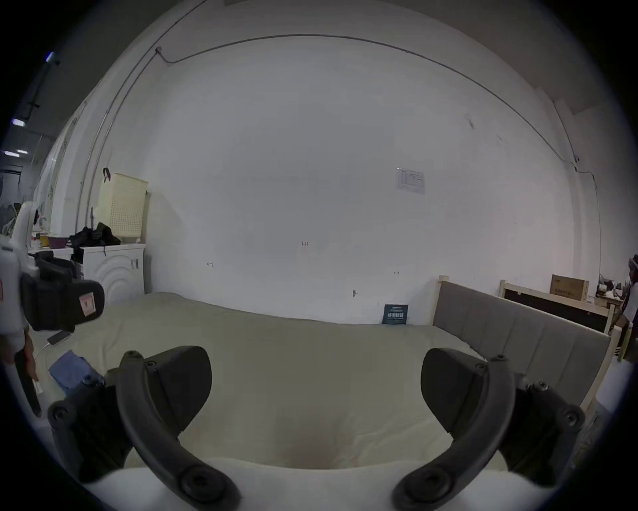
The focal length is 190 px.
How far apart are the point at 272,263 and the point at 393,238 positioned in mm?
797

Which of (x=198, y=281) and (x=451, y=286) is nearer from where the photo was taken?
(x=451, y=286)

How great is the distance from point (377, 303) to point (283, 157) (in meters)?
1.15

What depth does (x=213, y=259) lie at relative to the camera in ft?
3.81

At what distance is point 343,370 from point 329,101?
5.413ft

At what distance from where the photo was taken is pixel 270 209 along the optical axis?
3.777ft

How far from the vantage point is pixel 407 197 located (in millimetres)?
1161

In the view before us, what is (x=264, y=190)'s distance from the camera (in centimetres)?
114.3

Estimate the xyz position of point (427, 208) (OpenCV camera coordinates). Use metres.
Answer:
(0.762, -0.331, 1.167)

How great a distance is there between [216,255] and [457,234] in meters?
1.75

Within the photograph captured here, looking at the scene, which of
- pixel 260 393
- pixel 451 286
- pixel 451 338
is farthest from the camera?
pixel 451 286

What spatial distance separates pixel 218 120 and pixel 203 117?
0.18 m

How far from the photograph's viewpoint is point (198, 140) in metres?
1.10

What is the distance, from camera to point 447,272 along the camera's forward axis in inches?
46.86

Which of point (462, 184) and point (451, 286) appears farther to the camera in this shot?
point (462, 184)

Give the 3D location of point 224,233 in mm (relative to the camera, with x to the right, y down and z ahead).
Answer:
(-628, -149, 1154)

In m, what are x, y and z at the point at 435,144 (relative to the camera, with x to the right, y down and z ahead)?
(0.916, -0.873, 1.140)

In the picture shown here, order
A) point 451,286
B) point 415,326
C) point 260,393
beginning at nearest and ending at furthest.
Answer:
1. point 260,393
2. point 451,286
3. point 415,326

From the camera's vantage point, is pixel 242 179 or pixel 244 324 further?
pixel 242 179

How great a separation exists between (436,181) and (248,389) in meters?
1.60

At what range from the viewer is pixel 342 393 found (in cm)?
49.7

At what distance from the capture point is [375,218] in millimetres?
1165

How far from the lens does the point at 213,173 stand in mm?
1128
